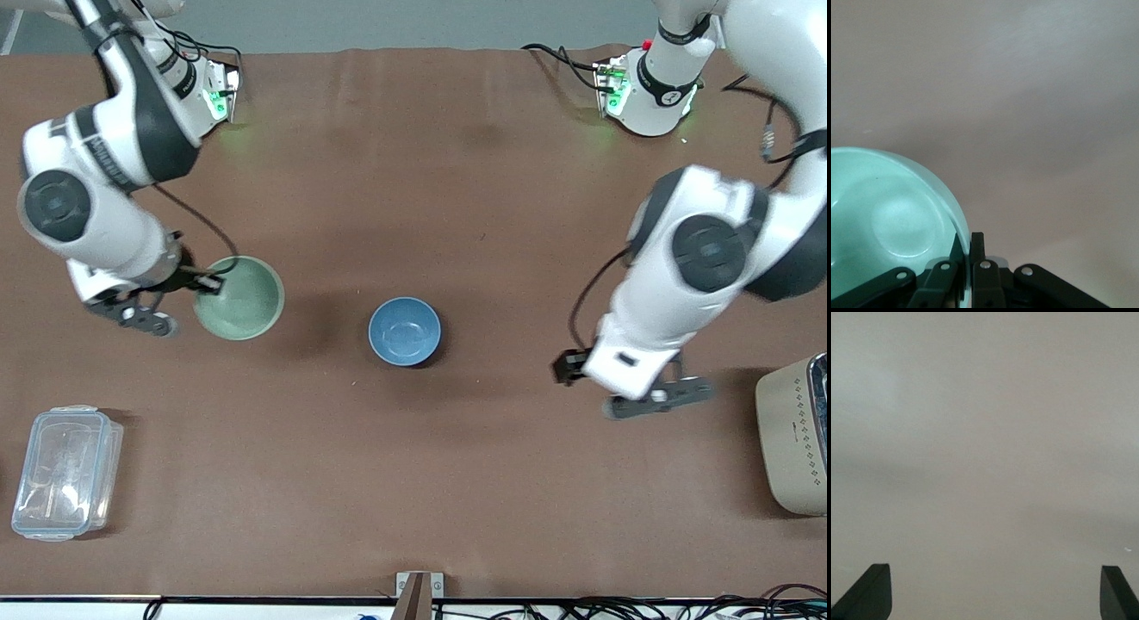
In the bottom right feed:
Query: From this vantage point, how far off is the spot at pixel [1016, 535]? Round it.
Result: Somewhere near 41 centimetres.
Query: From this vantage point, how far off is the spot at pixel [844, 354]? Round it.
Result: Somewhere near 42 centimetres.
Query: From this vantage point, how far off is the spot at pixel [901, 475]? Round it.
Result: Somewhere near 42 centimetres.
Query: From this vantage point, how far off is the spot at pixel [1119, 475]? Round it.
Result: Somewhere near 40 centimetres.
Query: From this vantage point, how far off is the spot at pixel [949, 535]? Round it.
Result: Somewhere near 42 centimetres.
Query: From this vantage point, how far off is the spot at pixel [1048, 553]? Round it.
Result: Somewhere near 41 centimetres.
